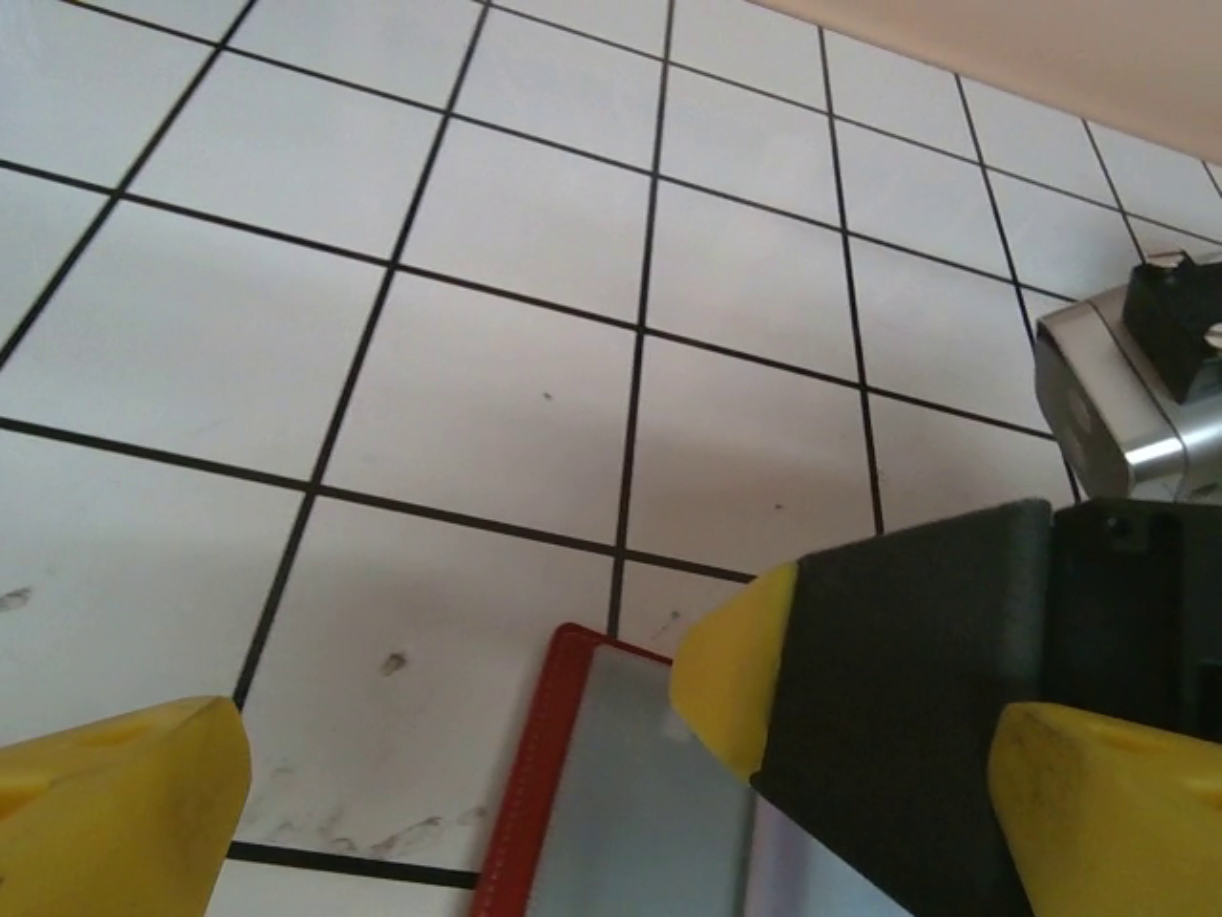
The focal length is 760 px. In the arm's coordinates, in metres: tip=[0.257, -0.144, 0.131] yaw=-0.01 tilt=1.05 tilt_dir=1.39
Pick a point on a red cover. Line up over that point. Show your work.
Red cover: pixel (506, 877)
Spot straight below the gripper: (476, 843)
Gap right in the picture ≈ 0.008 m
Gap up in the picture ≈ -0.008 m
Picture right, in the arm's axes = (cos(yaw), sin(yaw)) = (cos(-0.01), sin(-0.01)) = (1.000, -0.010)
Picture up, in the arm's axes = (-sin(yaw), cos(yaw)) = (0.010, 1.000)
Move = gap right × picture right + gap up × picture up = 0.008 × (1.000, -0.010) + (-0.008) × (0.010, 1.000) = (0.008, -0.008) m
Target = tip + move = (0.257, -0.144) + (0.008, -0.008) = (0.265, -0.152) m
Length of the move = √(0.008² + (-0.008)²) = 0.011 m
Lined up before moving (within 0.02 m)? 0.011 < 0.02, so yes
